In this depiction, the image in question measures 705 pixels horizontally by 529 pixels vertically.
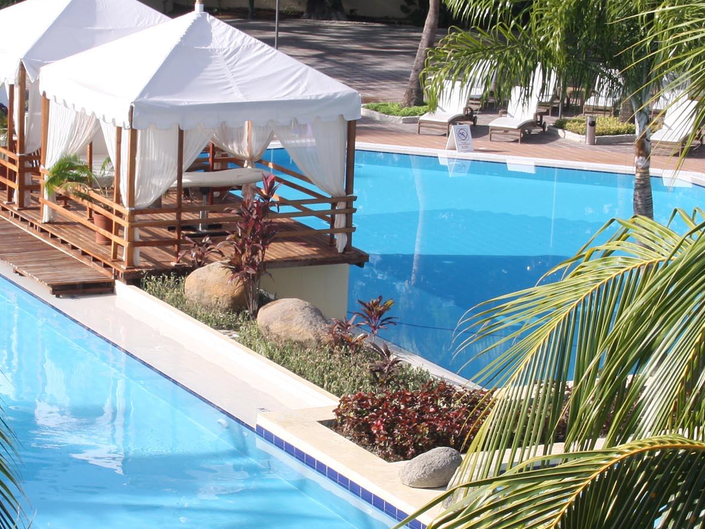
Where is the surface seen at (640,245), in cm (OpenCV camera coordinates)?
(84, -5, 465)

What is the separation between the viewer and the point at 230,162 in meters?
17.7

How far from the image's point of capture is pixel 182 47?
48.8 feet

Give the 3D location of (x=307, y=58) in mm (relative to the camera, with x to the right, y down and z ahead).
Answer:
(-899, -4059, 31325)

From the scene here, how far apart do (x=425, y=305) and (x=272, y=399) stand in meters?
4.33

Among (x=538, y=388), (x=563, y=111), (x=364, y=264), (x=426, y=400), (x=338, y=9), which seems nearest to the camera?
(x=538, y=388)

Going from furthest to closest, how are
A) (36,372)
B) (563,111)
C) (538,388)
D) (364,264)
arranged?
(563,111) > (364,264) > (36,372) > (538,388)

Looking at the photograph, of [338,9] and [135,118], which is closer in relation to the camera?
[135,118]

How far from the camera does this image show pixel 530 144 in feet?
77.5

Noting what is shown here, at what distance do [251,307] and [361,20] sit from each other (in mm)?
25801

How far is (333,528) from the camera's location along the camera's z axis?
10.4 m

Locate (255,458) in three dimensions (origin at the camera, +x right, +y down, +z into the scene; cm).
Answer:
(-70, 141, 1138)

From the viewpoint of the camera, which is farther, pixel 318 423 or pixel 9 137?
pixel 9 137

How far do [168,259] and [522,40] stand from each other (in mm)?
4043

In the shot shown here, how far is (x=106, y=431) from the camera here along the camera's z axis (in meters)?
12.0

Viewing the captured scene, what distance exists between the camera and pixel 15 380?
1304cm

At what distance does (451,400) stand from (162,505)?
221 cm

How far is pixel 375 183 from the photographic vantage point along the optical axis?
2174 cm

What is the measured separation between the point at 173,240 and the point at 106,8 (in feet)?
11.3

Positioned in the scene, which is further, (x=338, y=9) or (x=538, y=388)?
(x=338, y=9)

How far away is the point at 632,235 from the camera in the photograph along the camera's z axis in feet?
15.2

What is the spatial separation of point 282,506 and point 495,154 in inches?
501

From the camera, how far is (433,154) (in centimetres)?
2281
